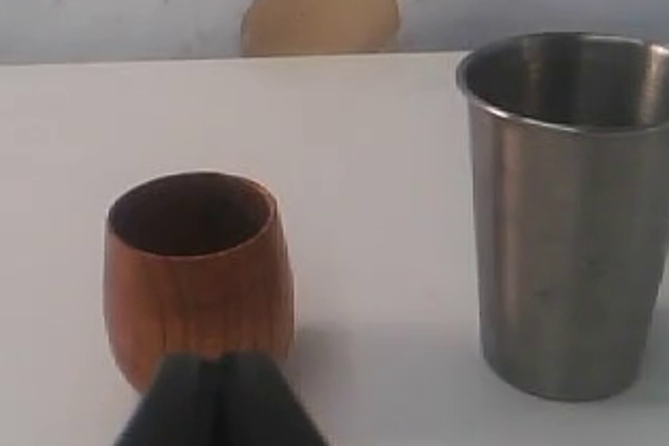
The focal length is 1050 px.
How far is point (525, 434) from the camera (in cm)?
39.0
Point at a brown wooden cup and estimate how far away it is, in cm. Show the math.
Position in the image: (197, 276)
Edges: (103, 294), (289, 256)
Size in pixels = sqrt((289 - 103)^2 + (294 - 256)^2) = 190 px
True size: about 7.4 cm
Depth = focal length * true size / size in pixels = 1050 * 7.4 / 190 = 40.9 cm
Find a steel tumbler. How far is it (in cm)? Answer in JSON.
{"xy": [580, 212], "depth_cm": 35.7}
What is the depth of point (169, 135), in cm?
66.1
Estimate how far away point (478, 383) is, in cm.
41.9
